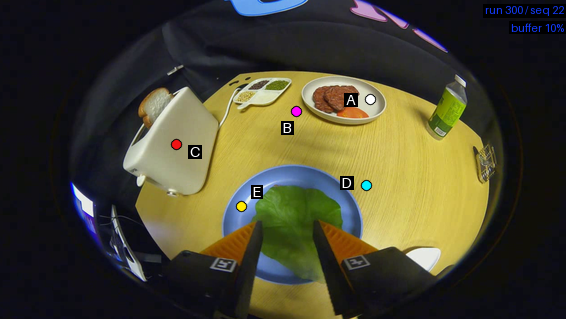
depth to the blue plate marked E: 222 millimetres
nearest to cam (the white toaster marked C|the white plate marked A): the white toaster
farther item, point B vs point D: point B
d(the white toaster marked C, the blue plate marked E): 162 millimetres
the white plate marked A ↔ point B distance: 194 millimetres
